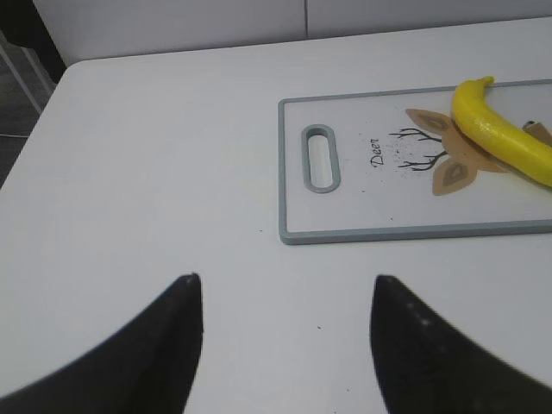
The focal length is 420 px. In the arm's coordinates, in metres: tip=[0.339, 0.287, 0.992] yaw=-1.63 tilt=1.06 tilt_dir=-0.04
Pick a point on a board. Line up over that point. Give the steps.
Board: at (363, 208)
Spot straight below the gripper: below the picture
Error right in the picture ≈ 0.076 m
Error up in the picture ≈ 0.215 m
Picture right, in the arm's axes = (cos(yaw), sin(yaw)) = (cos(-1.63), sin(-1.63)) = (-0.059, -0.998)
Picture up, in the arm's axes = (-sin(yaw), cos(yaw)) = (0.998, -0.059)
Move = error right × picture right + error up × picture up = 0.076 × (-0.059, -0.998) + 0.215 × (0.998, -0.059) = (0.210, -0.089) m
Goal = tip + move = (0.339, 0.287) + (0.210, -0.089) = (0.549, 0.198) m
Distance to move = √(0.210² + (-0.089)²) = 0.228 m
Already lined up (within 0.02 m)? 0.228 ≥ 0.02, so no
